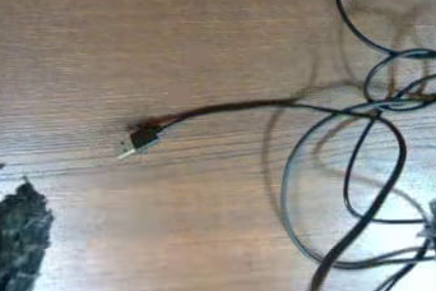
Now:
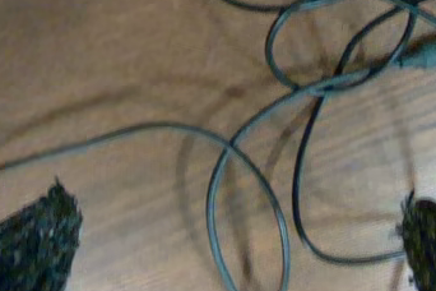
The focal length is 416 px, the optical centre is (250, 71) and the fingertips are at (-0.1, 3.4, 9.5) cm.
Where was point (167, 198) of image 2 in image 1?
[255, 146]
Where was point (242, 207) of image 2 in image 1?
[302, 162]
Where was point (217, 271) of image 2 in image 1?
[278, 196]
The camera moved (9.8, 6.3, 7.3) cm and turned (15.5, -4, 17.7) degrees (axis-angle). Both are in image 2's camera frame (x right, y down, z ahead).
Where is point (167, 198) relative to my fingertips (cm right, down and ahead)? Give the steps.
Match in image 1: (255, 146)
Lens distortion: small
Without the rotation = (255, 146) rotated by (-15.5, 4, -17.7) degrees = (329, 260)
Parallax in x = 329 - 167 = 162 px
Pixels from centre = 329 - 250 = 79 px
Depth = (focal length * move right - pixels from centre * move ahead) / parallax = (416 * 9.8 - 79 * 7.3) / 162 = (4076.8 - 576.7) / 162 = 3500.1 / 162 = 21.6 cm
Right of the camera = (x - centre x) * depth / focal length = (167 - 250) * 21.6 / 416 = -4.3 cm
Down from the camera = (y - centre y) * depth / focal length = (198 - 71) * 21.6 / 416 = 6.6 cm
From the fingertips = (right, down, depth) - fingertips = (-4.3, 6.6, 21.6) - (-0.1, 3.4, 9.5) = (-4.2, 3.2, 12.1) cm
Between the fingers? no
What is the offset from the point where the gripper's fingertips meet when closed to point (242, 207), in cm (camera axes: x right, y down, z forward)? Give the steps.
Match in image 1: (302, 162)
Lens distortion: small
Without the rotation = (302, 162) rotated by (-15.5, 4, -17.7) degrees = (385, 263)
Parallax in x = 385 - 242 = 143 px
Pixels from centre = 385 - 250 = 135 px
Depth = (focal length * move right - pixels from centre * move ahead) / parallax = (416 * 9.8 - 135 * 7.3) / 143 = (4076.8 - 985.5) / 143 = 3091.3 / 143 = 21.6 cm
Right of the camera = (x - centre x) * depth / focal length = (242 - 250) * 21.6 / 416 = -0.4 cm
Down from the camera = (y - centre y) * depth / focal length = (207 - 71) * 21.6 / 416 = 7.1 cm
From the fingertips = (right, down, depth) - fingertips = (-0.4, 7.1, 21.6) - (-0.1, 3.4, 9.5) = (-0.3, 3.7, 12.1) cm
Between the fingers? no
